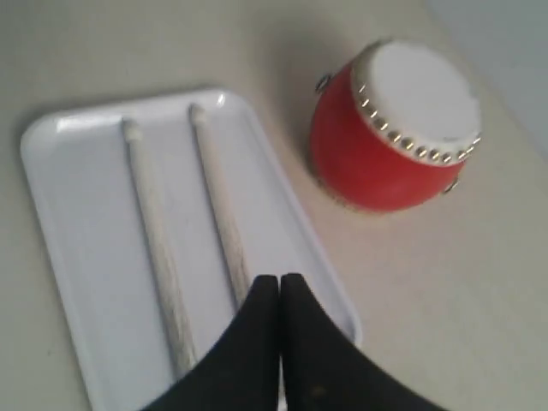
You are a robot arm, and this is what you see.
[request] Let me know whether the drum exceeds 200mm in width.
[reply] No.
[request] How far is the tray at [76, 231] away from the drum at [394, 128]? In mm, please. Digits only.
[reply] 240
